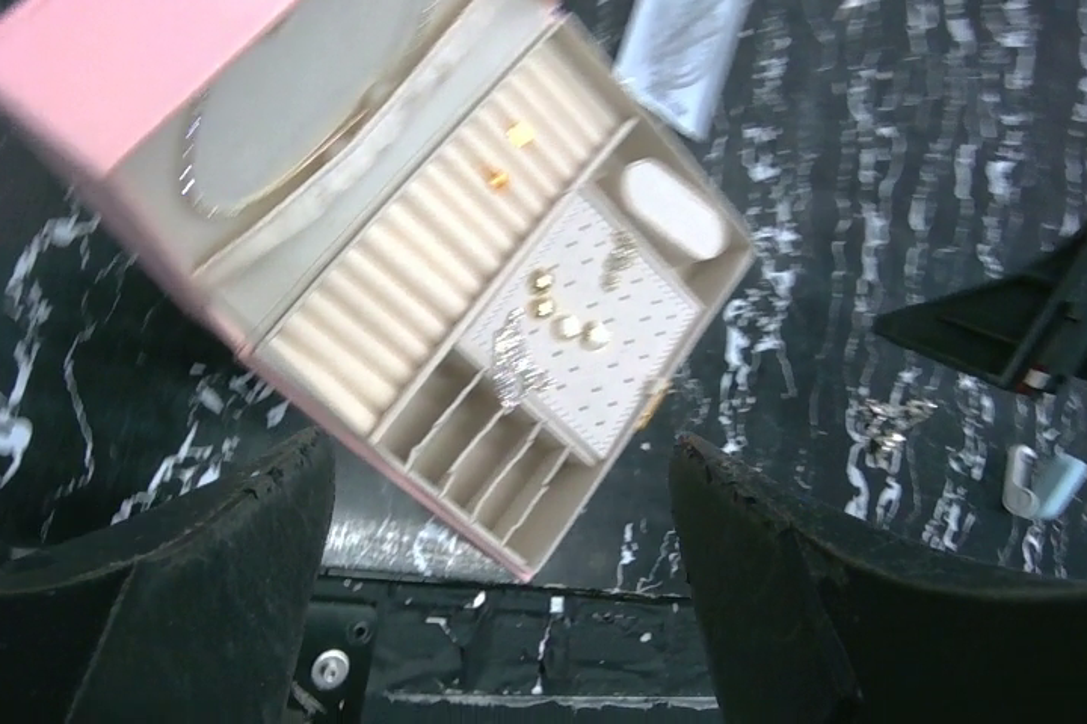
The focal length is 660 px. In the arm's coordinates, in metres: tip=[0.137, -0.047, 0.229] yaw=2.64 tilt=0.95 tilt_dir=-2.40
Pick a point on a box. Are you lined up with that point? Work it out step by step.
Box: at (305, 222)
Spot straight below the gripper: (359, 409)
Error right in the picture ≈ -0.029 m
Error up in the picture ≈ 0.073 m
Picture right, in the arm's axes = (cos(yaw), sin(yaw)) = (cos(2.64), sin(2.64)) = (-0.877, 0.481)
Picture up, in the arm's axes = (-sin(yaw), cos(yaw)) = (-0.481, -0.877)
Move = error right · picture right + error up · picture up = -0.029 · (-0.877, 0.481) + 0.073 · (-0.481, -0.877) = (-0.010, -0.078) m
Target = tip + move = (0.137, -0.047) + (-0.010, -0.078) = (0.127, -0.125) m
Distance to move = √((-0.010)² + (-0.078)²) = 0.079 m
Lined up (within 0.02 m)? 0.079 ≥ 0.02, so no
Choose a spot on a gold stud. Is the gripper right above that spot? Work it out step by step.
Gold stud: at (518, 131)
Spot straight below the gripper: (359, 409)
Error right in the picture ≈ 0.079 m
Error up in the picture ≈ 0.137 m
Picture right, in the arm's axes = (cos(yaw), sin(yaw)) = (cos(2.64), sin(2.64)) = (-0.877, 0.481)
Picture up, in the arm's axes = (-sin(yaw), cos(yaw)) = (-0.481, -0.877)
Move = error right · picture right + error up · picture up = 0.079 · (-0.877, 0.481) + 0.137 · (-0.481, -0.877) = (-0.135, -0.082) m
Target = tip + move = (0.137, -0.047) + (-0.135, -0.082) = (0.002, -0.129) m
Distance to move = √((-0.135)² + (-0.082)²) = 0.158 m
Lined up (within 0.02 m)? 0.158 ≥ 0.02, so no
